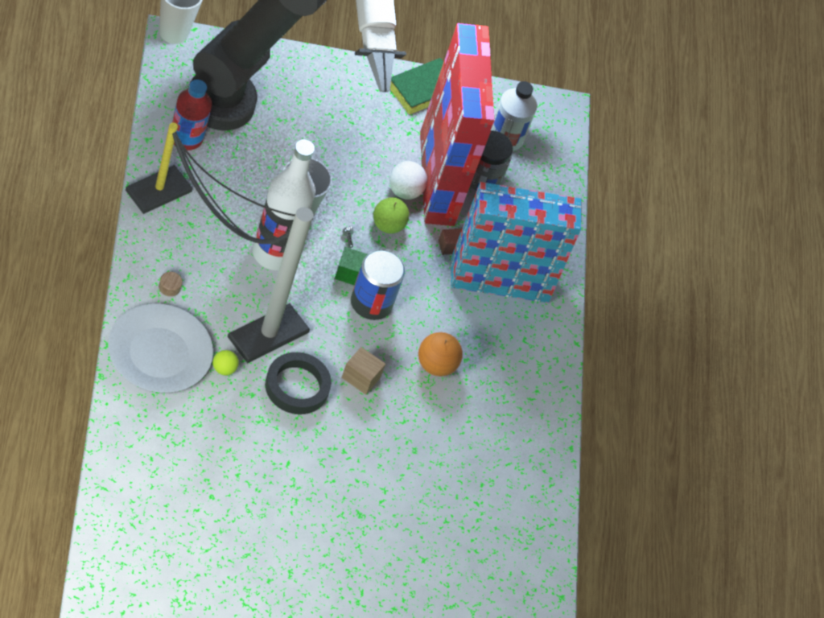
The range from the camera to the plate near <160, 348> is 4.63 metres.
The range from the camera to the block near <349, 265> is 4.76 metres.
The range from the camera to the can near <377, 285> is 4.67 metres.
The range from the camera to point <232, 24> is 4.84 metres.
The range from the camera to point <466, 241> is 4.73 metres.
